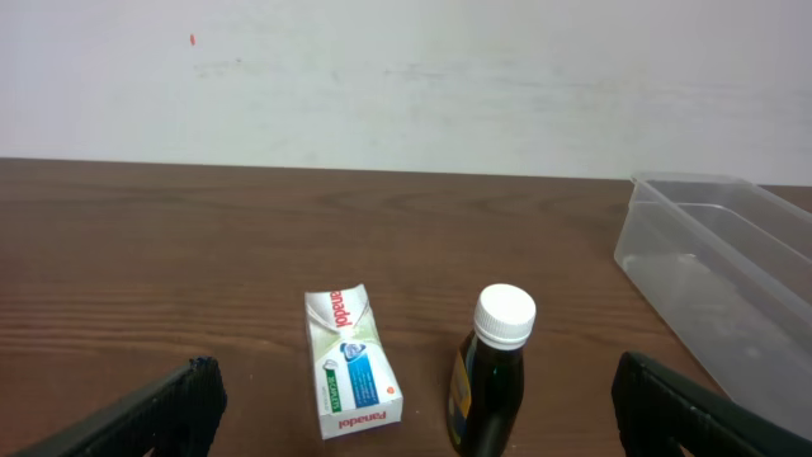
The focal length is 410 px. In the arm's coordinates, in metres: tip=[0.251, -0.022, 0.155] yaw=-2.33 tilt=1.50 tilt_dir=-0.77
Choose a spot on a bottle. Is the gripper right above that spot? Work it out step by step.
Bottle: at (486, 389)
Where the gripper would land: below the image
Gap right in the image ≈ 0.052 m
Gap up in the image ≈ 0.081 m
Image right, in the arm's axes = (cos(yaw), sin(yaw)) = (cos(-2.33), sin(-2.33)) = (-0.688, -0.725)
Image up, in the arm's axes = (-sin(yaw), cos(yaw)) = (0.725, -0.688)
Move = gap right · image right + gap up · image up = 0.052 · (-0.688, -0.725) + 0.081 · (0.725, -0.688) = (0.023, -0.093) m
New position = tip + move = (0.251, -0.022) + (0.023, -0.093) = (0.274, -0.115) m
Distance to move = √(0.023² + (-0.093)²) = 0.096 m
Lined up (within 0.02 m)? 0.096 ≥ 0.02, so no
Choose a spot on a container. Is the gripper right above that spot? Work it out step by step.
Container: at (714, 249)
Where the gripper would land: below the image
Gap right in the image ≈ 0.241 m
Gap up in the image ≈ 0.194 m
Image right, in the arm's axes = (cos(yaw), sin(yaw)) = (cos(-2.33), sin(-2.33)) = (-0.688, -0.725)
Image up, in the arm's axes = (-sin(yaw), cos(yaw)) = (0.725, -0.688)
Move = gap right · image right + gap up · image up = 0.241 · (-0.688, -0.725) + 0.194 · (0.725, -0.688) = (-0.025, -0.308) m
New position = tip + move = (0.251, -0.022) + (-0.025, -0.308) = (0.226, -0.330) m
Distance to move = √((-0.025)² + (-0.308)²) = 0.309 m
Lined up (within 0.02 m)? 0.309 ≥ 0.02, so no
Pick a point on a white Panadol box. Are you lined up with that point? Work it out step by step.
White Panadol box: at (359, 397)
Where the gripper would land: below the image
Gap right in the image ≈ -0.015 m
Gap up in the image ≈ 0.097 m
Image right, in the arm's axes = (cos(yaw), sin(yaw)) = (cos(-2.33), sin(-2.33)) = (-0.688, -0.725)
Image up, in the arm's axes = (-sin(yaw), cos(yaw)) = (0.725, -0.688)
Move = gap right · image right + gap up · image up = -0.015 · (-0.688, -0.725) + 0.097 · (0.725, -0.688) = (0.081, -0.056) m
New position = tip + move = (0.251, -0.022) + (0.081, -0.056) = (0.332, -0.078) m
Distance to move = √(0.081² + (-0.056)²) = 0.098 m
Lined up (within 0.02 m)? 0.098 ≥ 0.02, so no
